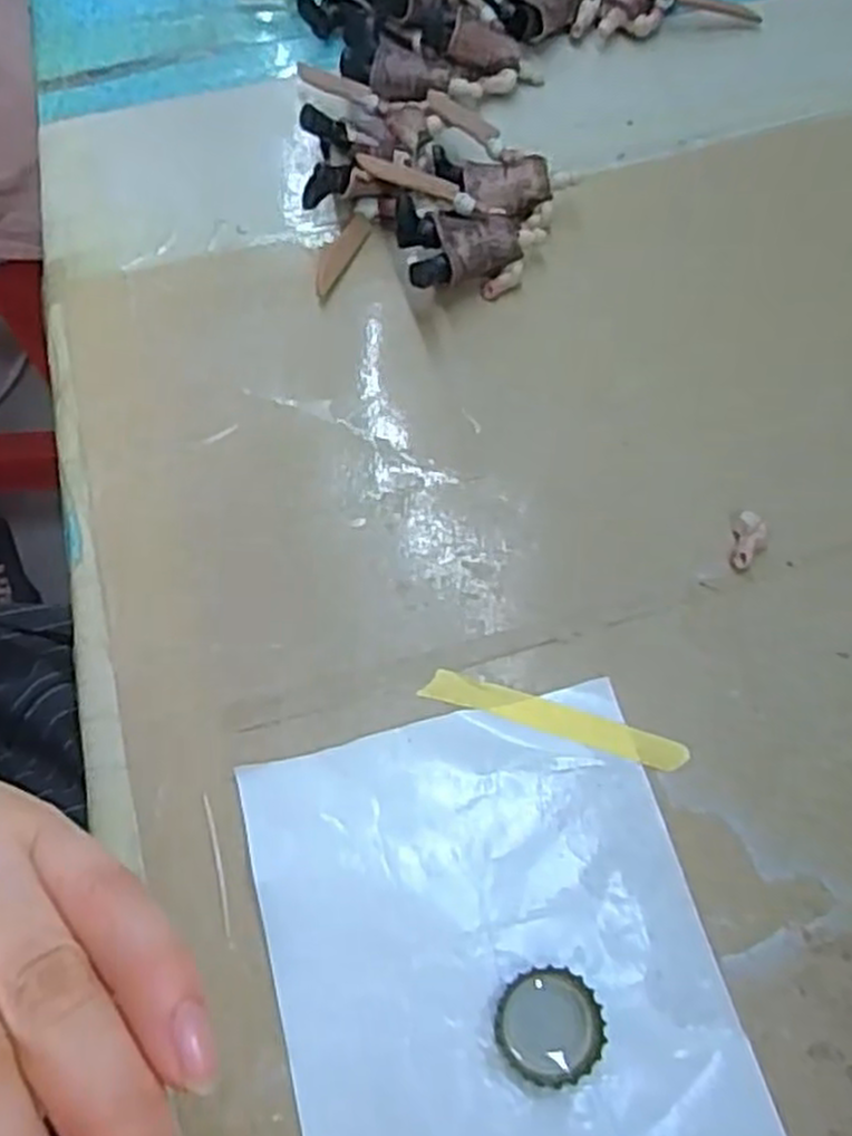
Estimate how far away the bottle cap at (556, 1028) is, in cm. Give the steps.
Edge pixels: (551, 967), (551, 1088)
Actual size ≈ 3.3 cm
Size in the image = 1088 − 967 = 121 px
Focal length ≈ 860 px
Depth = focal length × actual size / size in the image = 860 × 3.3 / 121 = 23.5 cm
